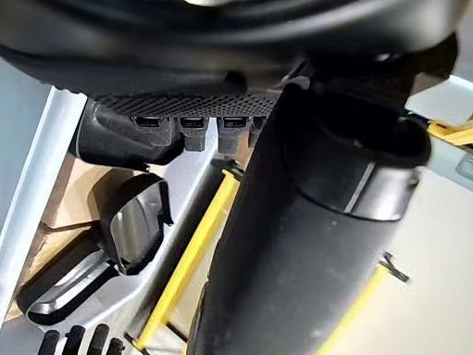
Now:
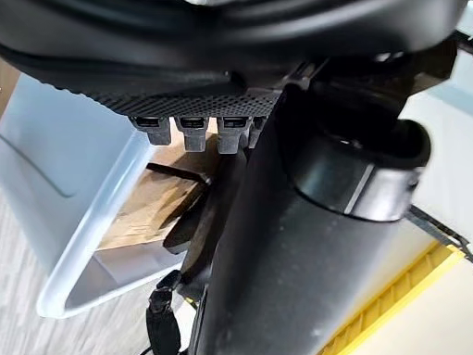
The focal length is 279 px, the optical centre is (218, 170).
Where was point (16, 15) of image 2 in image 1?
on the gripper
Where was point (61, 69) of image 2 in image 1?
on the gripper
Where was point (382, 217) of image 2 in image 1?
on the gripper
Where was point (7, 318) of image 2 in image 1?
out of view
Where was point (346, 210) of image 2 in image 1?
on the gripper
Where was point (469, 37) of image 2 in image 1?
hidden
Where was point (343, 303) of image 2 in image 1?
on the gripper
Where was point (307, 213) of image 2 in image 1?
on the gripper
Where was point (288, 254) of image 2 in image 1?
on the gripper
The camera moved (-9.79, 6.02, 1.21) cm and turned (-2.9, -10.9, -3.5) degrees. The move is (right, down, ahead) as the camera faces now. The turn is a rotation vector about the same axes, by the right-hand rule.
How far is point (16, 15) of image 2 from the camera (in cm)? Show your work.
Match in image 1: it moves with the camera, so can't triangulate
Estimated depth ≈ 5.2 cm
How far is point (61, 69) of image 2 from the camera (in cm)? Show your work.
Match in image 1: it moves with the camera, so can't triangulate
Estimated depth ≈ 6.4 cm
